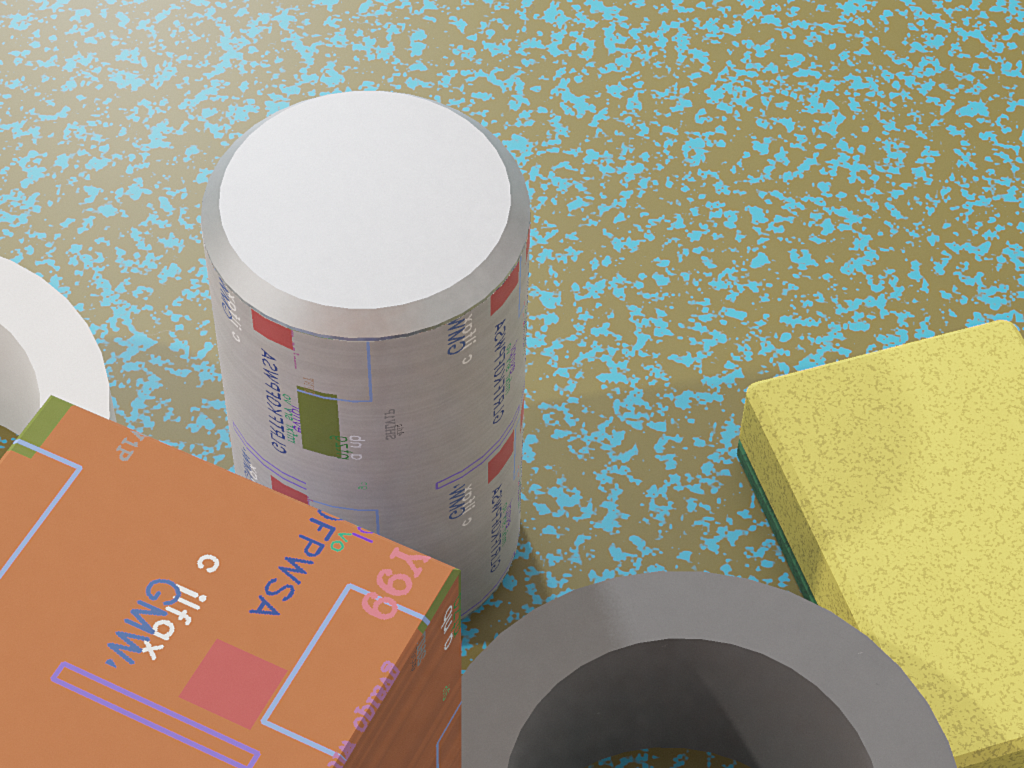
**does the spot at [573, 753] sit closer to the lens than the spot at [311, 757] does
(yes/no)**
no

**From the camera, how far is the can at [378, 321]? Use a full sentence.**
The distance from the camera to the can at [378, 321] is 440 mm.

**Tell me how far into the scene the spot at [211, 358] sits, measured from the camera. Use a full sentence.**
The distance between the lens and the spot at [211, 358] is 586 mm.

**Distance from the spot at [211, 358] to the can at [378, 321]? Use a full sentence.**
The real-world distance between the can at [378, 321] and the spot at [211, 358] is approximately 154 mm.

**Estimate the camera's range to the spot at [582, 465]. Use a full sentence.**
Seen from the camera, the spot at [582, 465] lies at a depth of 567 mm.

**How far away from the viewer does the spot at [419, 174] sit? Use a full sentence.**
The camera is separated from the spot at [419, 174] by 461 mm.

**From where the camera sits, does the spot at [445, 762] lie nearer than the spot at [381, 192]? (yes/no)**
yes

